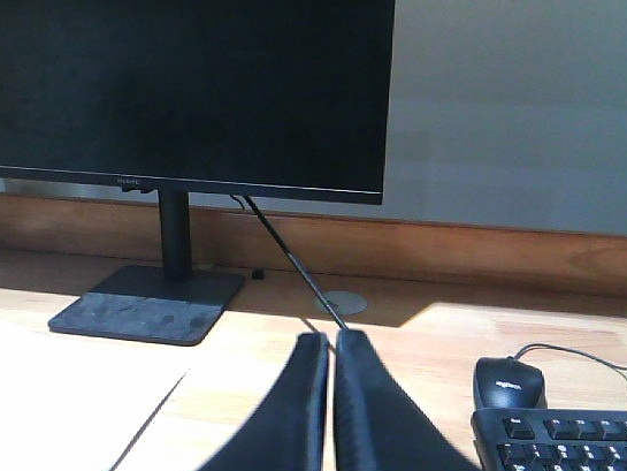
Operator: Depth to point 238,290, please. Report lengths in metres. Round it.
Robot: Roughly 0.73 m.
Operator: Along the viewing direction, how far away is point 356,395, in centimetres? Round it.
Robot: Roughly 9 cm.
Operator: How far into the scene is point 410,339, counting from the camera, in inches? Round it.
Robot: Roughly 25 in.
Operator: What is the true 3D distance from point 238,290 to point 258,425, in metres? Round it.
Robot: Roughly 0.65 m.
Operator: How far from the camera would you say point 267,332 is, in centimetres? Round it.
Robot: Roughly 63 cm.
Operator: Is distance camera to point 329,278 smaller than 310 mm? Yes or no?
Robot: No.
